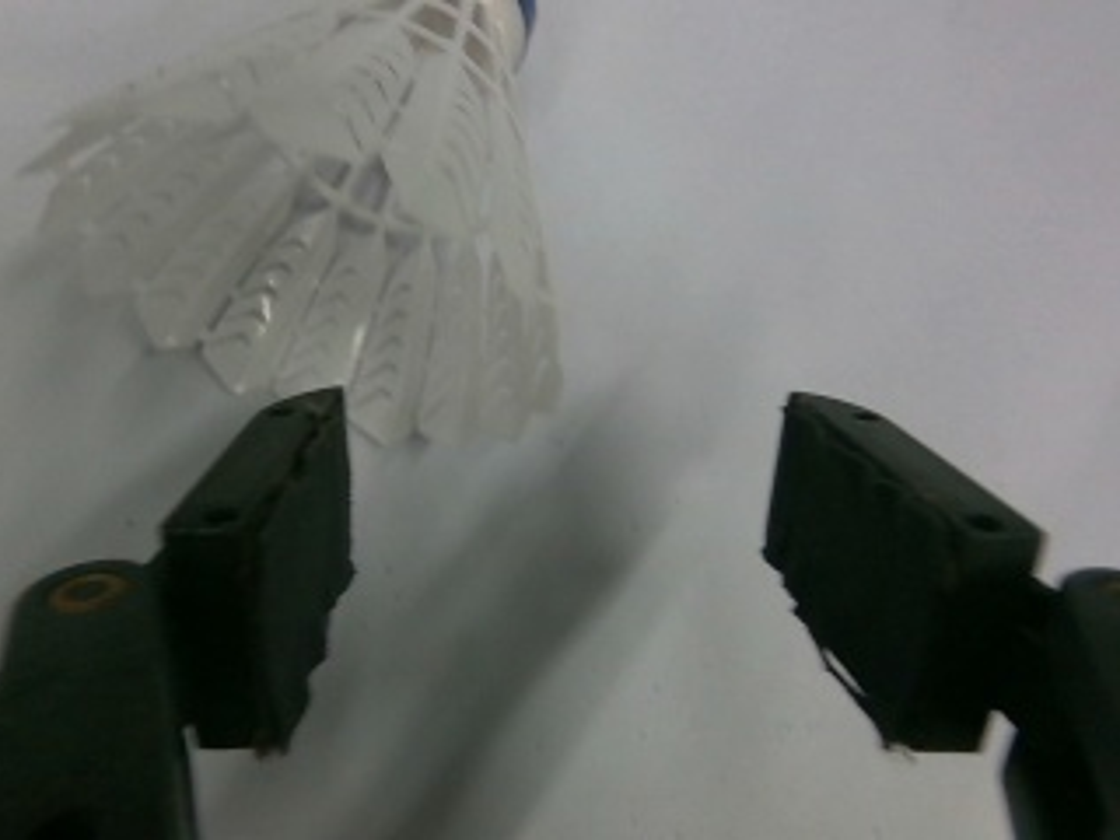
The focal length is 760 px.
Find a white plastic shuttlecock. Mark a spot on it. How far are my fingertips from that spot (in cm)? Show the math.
Where the fingertips would meet: pixel (558, 471), depth ≈ 11.4 cm
White plastic shuttlecock: pixel (288, 197), depth ≈ 11.9 cm
Forward = object depth - fingertip depth = 11.9 - 11.4 = 0.5 cm
Right of the fingertips ≈ -4.2 cm
Down from the fingertips ≈ -4.2 cm
Straight-line distance = √(forward² + right² + down²) = √(0.5² + (-4.2)² + (-4.2)²) = 6.0 cm
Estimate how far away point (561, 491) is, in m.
0.123
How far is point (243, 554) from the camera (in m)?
0.065
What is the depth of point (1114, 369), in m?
0.144
